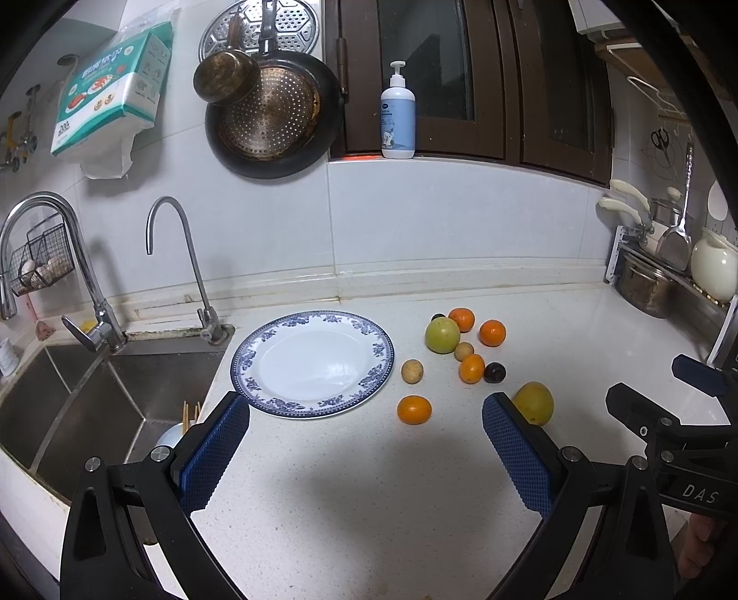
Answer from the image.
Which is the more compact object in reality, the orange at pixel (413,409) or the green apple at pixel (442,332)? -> orange
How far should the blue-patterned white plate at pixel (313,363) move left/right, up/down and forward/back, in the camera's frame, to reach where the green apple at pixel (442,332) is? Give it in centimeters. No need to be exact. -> right 17 / up 4 / back 0
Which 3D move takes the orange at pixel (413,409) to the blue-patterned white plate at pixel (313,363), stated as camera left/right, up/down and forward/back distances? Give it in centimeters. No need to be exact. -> left 12 / up 3 / forward 10
